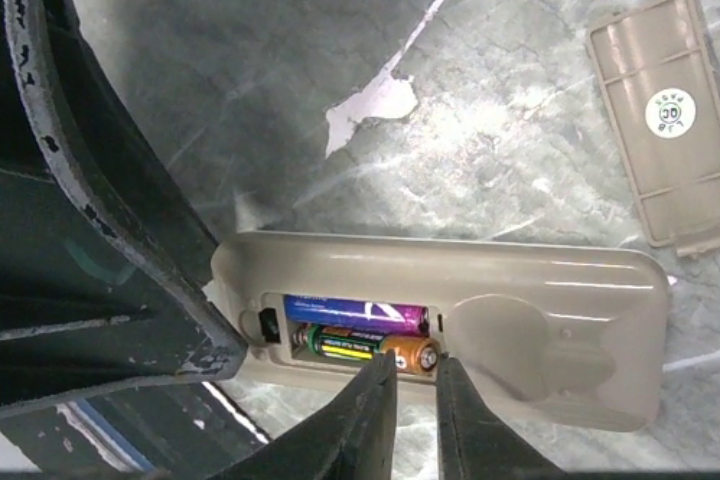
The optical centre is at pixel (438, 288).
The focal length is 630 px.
Using the camera's axis convention (x forward, y left, z up), give the vector in metres that goes from the gripper's fingertips to the battery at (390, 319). (0.022, 0.007, 0.010)
